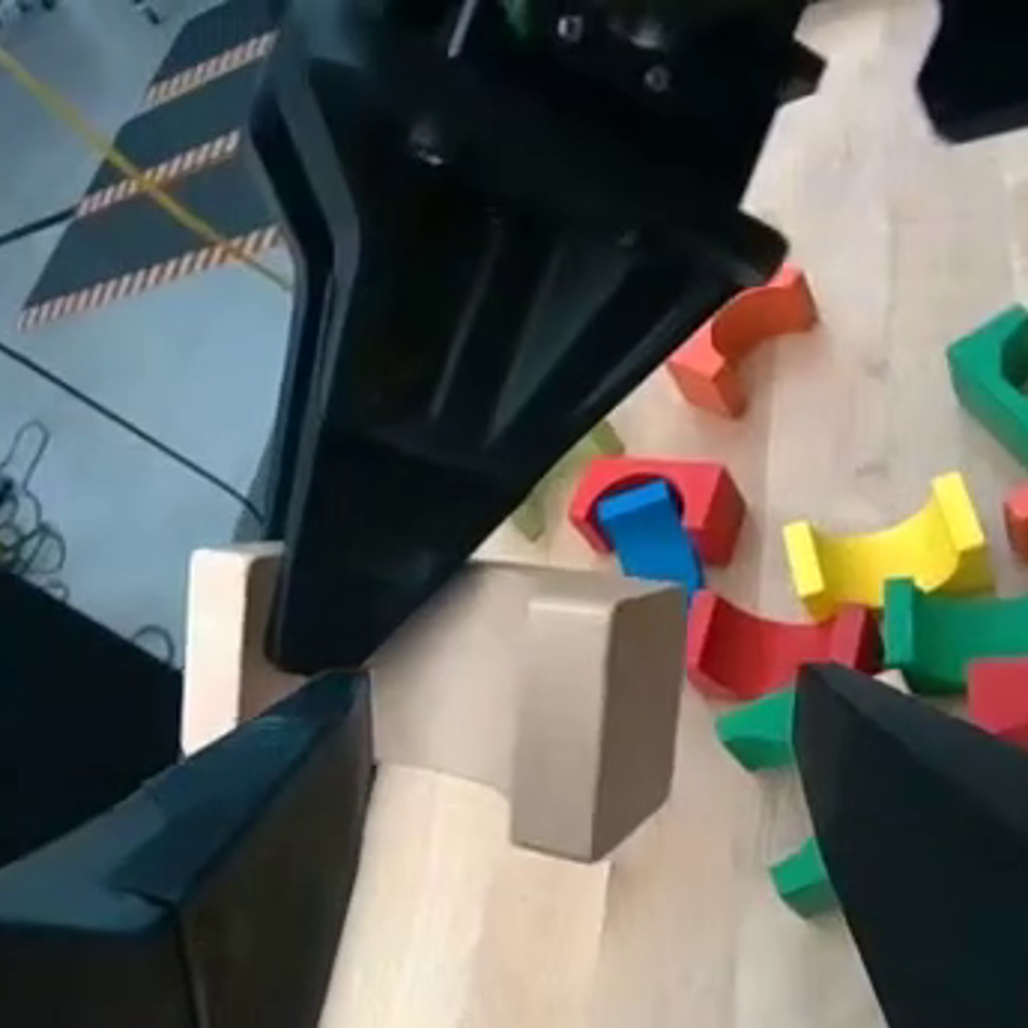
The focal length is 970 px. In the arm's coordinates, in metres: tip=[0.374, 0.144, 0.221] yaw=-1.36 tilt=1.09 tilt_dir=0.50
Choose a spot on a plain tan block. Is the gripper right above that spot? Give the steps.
Plain tan block: at (584, 718)
Where the gripper would land: (613, 736)
Gap right in the image ~ -0.003 m
Gap up in the image ~ 0.003 m
Image right, in the arm's axes = (cos(yaw), sin(yaw)) = (cos(-1.36), sin(-1.36)) = (0.209, -0.978)
Image up, in the arm's axes = (-sin(yaw), cos(yaw)) = (0.978, 0.209)
Move = gap right * image right + gap up * image up = -0.003 * (0.209, -0.978) + 0.003 * (0.978, 0.209) = (0.002, 0.004) m
New position = tip + move = (0.374, 0.144) + (0.002, 0.004) = (0.376, 0.148) m
Length of the move = sqrt(0.002**2 + 0.004**2) = 0.004 m
Lined up (within 0.02 m)? 0.004 < 0.02, so yes
